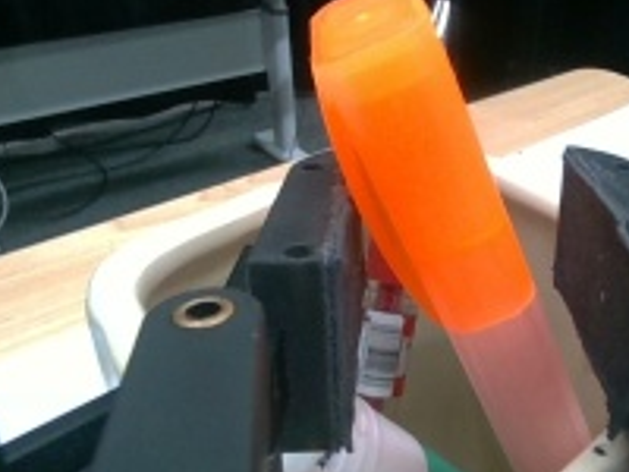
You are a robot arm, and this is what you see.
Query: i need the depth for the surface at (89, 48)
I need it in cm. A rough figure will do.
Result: ~153 cm
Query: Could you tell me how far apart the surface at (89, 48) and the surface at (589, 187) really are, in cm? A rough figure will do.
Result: ~157 cm
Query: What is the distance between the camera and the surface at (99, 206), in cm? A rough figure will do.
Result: ~173 cm
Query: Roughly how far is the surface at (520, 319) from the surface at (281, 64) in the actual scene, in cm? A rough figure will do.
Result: ~167 cm
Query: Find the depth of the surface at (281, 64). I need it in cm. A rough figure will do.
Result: ~170 cm
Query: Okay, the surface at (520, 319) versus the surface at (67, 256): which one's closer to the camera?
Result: the surface at (520, 319)
